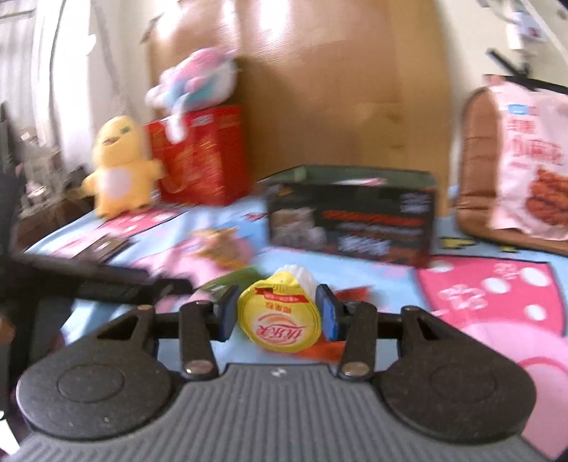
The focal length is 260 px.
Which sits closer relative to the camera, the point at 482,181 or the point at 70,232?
the point at 482,181

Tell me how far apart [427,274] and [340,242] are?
0.325 feet

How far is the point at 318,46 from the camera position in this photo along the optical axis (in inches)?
15.44

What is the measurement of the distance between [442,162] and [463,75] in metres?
0.163

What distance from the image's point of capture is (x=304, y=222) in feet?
0.953

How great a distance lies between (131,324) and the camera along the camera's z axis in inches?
2.92

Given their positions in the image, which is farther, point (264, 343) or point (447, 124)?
point (447, 124)

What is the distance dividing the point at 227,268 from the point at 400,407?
257 mm

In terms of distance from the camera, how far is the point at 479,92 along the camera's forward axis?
0.294 metres

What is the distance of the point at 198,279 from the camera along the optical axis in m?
0.268

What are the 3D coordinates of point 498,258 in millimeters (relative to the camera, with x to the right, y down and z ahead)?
(262, 36, 228)

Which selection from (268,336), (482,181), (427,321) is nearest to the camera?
(427,321)

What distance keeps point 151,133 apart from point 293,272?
525 mm

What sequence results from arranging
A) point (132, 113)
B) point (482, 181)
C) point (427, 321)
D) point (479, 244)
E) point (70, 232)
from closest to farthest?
point (427, 321) → point (479, 244) → point (482, 181) → point (70, 232) → point (132, 113)

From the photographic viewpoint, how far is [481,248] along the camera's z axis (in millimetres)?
258

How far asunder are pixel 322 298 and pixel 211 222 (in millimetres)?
332

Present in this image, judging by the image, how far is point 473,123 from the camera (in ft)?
1.044

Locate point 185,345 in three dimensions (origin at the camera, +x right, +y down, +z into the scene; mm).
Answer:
(-25, 33, 66)

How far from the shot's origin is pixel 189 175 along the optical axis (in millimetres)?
513

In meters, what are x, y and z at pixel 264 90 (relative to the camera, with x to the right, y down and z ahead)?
(-0.024, -0.279, 0.485)

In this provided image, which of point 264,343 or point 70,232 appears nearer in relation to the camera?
point 264,343

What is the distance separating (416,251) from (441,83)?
0.969 feet

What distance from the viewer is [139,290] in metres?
0.143
